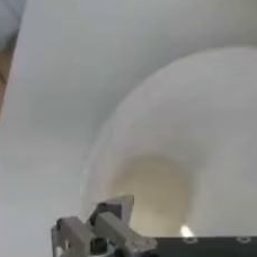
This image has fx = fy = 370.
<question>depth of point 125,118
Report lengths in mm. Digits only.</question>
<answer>361</answer>
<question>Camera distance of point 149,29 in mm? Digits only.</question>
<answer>370</answer>
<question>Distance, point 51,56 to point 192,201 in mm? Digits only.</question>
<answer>200</answer>
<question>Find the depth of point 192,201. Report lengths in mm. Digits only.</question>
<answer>375</answer>
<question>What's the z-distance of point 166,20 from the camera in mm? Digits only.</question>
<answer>368</answer>
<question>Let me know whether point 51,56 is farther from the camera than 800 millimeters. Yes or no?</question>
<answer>no</answer>
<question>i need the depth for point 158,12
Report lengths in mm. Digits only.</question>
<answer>368</answer>
